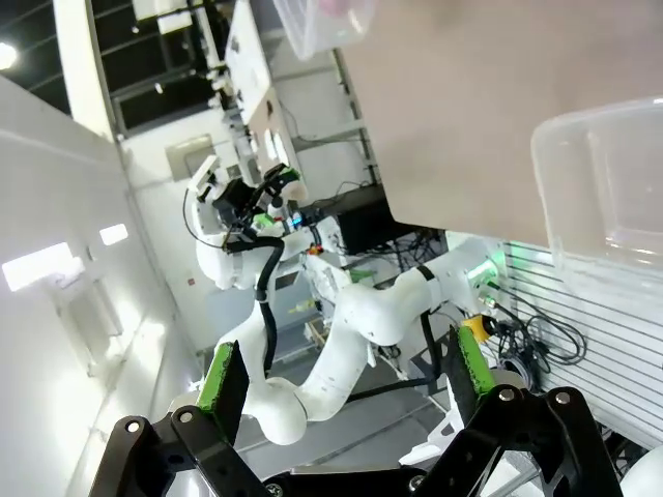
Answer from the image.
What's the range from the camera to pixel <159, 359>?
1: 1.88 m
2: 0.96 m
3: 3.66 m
3
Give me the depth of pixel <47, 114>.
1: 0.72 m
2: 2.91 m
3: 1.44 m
2
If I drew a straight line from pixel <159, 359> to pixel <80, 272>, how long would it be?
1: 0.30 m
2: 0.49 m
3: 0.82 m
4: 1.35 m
4
